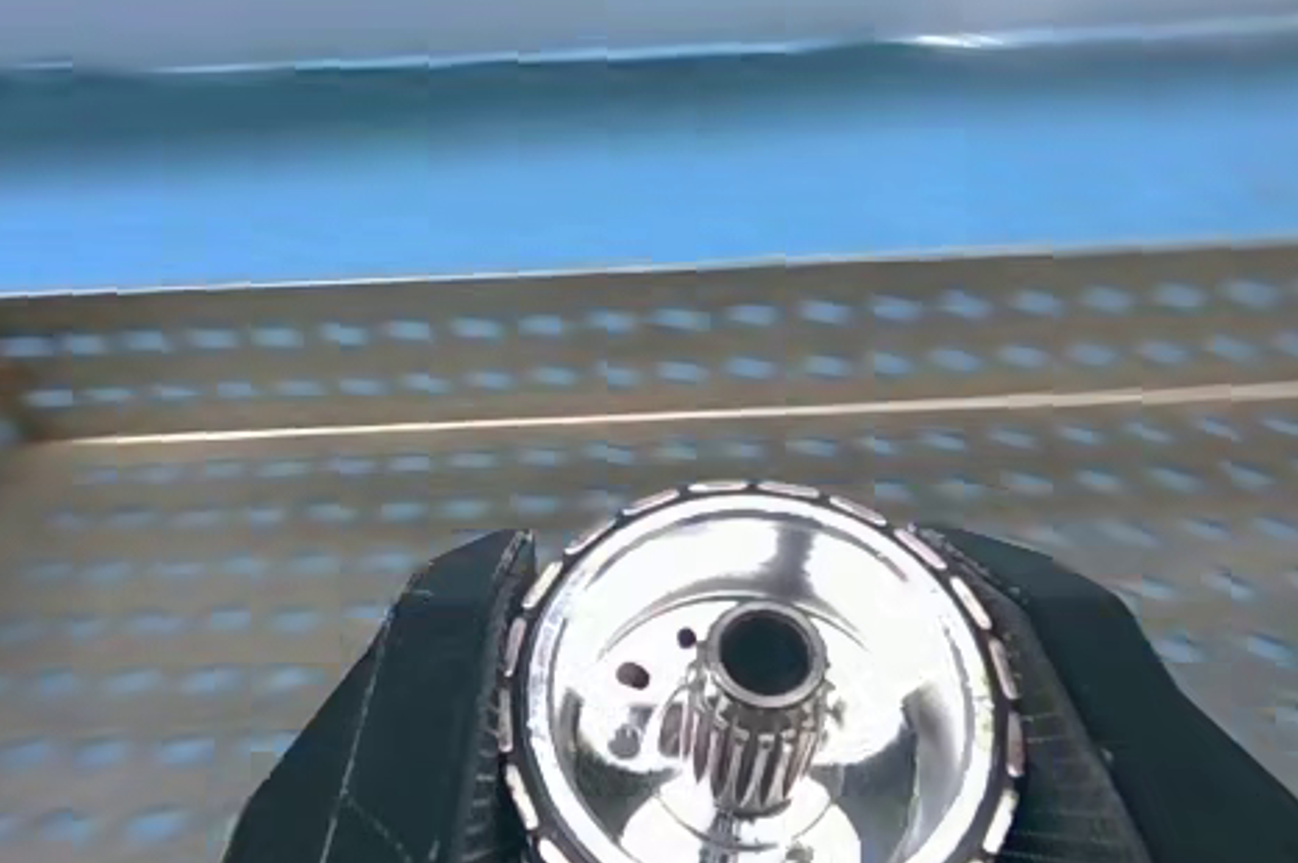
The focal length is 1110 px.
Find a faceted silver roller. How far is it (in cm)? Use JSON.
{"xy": [764, 733], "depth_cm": 7.4}
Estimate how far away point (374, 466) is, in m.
0.306
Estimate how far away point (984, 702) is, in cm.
7.6
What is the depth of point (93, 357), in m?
0.296
